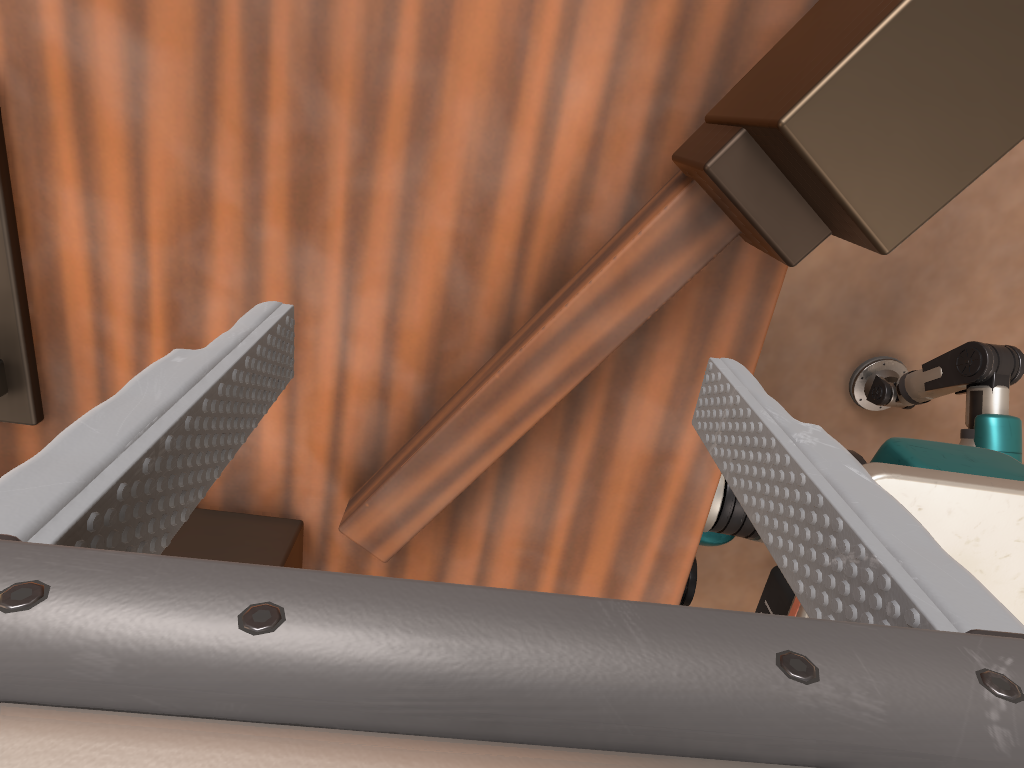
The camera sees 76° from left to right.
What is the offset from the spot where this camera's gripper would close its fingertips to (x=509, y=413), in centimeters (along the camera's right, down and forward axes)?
(0.2, 1.9, 8.2)

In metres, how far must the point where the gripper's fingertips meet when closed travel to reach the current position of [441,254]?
0.100

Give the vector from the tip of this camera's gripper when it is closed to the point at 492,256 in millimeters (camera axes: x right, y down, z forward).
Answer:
(-5, -51, 82)

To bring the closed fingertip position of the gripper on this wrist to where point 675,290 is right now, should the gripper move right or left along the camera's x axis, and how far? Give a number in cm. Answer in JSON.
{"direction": "right", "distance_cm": 7.0}

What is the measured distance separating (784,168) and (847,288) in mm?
1015

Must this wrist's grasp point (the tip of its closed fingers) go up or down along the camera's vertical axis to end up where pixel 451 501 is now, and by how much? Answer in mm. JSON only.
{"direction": "down", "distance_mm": 61}

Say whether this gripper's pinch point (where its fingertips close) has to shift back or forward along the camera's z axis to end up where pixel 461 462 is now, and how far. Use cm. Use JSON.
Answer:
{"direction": "forward", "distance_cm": 9.1}

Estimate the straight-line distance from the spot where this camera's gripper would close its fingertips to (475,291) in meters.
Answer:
0.096

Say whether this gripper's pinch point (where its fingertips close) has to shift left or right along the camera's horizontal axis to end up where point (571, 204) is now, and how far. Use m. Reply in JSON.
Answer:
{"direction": "right", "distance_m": 0.029}

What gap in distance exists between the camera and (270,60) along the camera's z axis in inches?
10.18

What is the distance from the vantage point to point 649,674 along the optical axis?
6.9cm

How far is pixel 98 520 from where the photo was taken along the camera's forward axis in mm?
100

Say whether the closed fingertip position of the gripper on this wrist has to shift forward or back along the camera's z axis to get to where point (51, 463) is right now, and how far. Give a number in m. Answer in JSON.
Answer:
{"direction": "back", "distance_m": 0.101}

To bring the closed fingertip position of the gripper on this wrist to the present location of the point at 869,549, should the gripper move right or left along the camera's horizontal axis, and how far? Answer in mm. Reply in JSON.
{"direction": "right", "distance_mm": 68}

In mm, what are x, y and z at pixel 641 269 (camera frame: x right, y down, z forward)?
(52, -46, 265)

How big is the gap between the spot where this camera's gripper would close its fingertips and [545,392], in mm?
81

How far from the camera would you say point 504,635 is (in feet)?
0.234

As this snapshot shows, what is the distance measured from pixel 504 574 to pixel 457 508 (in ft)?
0.162

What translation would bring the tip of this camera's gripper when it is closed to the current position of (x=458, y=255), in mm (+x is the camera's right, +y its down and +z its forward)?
(-20, -51, 82)

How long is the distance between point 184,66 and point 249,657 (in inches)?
10.54
